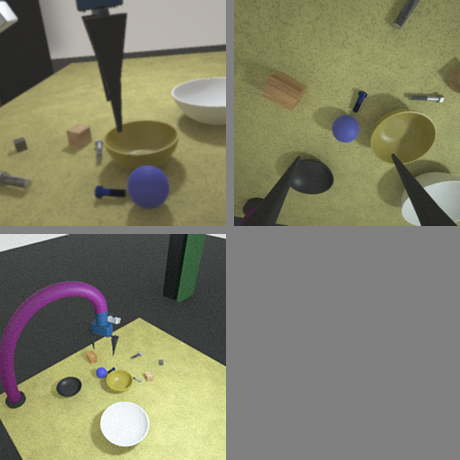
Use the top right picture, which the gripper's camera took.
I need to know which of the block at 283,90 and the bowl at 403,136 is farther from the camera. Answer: the bowl
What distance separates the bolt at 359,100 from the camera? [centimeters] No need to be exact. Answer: roughly 25 cm
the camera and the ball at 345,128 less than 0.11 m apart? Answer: no
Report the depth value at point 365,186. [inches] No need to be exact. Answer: roughly 15 in
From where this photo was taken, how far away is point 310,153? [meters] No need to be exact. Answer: roughly 0.32 m
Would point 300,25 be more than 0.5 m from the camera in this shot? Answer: no
